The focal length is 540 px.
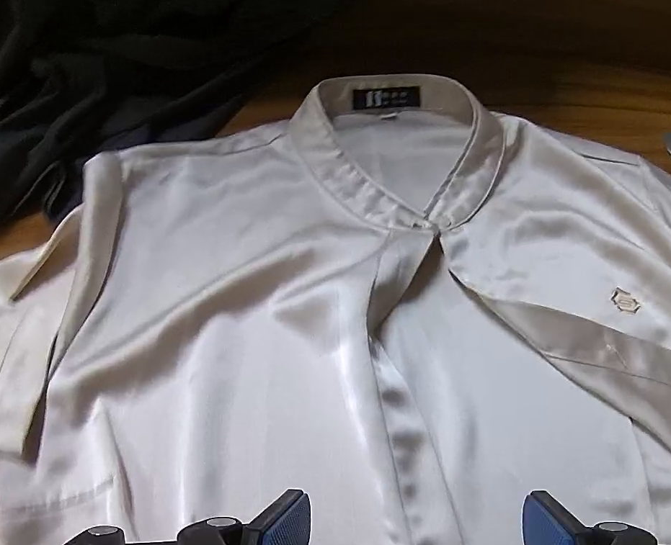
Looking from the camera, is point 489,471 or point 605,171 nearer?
point 489,471

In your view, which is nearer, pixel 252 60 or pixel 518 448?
pixel 518 448

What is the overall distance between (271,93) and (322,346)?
0.238 meters

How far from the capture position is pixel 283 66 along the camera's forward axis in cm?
44.1

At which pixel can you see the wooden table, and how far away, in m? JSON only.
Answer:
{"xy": [569, 55], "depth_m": 0.481}

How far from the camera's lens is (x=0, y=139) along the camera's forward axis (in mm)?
326

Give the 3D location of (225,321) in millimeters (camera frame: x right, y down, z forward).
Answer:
(-61, 26, 295)

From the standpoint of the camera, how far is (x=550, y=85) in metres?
0.446

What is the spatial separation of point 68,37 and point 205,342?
0.248 meters

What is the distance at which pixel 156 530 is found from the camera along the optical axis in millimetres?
229

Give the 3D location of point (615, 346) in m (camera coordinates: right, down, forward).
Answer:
(0.161, 0.040, 0.281)

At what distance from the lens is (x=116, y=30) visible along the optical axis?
34.0cm

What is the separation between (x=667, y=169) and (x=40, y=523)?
1.658 ft

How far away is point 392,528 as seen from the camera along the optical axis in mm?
227

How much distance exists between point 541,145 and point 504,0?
0.543ft

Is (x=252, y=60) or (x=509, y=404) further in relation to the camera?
(x=252, y=60)

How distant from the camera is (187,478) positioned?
0.801ft

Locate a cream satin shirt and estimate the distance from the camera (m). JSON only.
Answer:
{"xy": [252, 328], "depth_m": 0.292}

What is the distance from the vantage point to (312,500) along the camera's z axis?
0.238 metres
